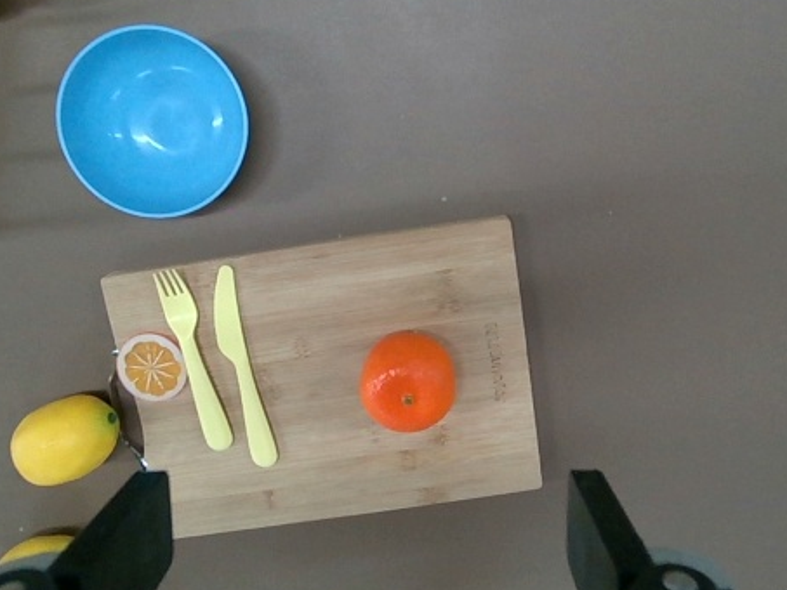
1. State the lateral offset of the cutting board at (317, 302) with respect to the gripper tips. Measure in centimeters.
Left by 6.8 cm.
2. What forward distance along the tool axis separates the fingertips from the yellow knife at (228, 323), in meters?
0.371 m.
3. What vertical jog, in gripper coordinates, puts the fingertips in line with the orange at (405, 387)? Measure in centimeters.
Down by 8.1 cm.
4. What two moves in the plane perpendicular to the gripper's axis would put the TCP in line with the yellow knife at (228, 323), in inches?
Left by 5.5 in; down by 1.7 in.
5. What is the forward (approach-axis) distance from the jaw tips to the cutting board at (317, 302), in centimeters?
37.4 cm.
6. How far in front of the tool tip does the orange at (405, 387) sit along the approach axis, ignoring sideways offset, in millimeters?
323 mm.
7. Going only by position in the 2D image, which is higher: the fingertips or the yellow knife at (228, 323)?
The yellow knife at (228, 323).
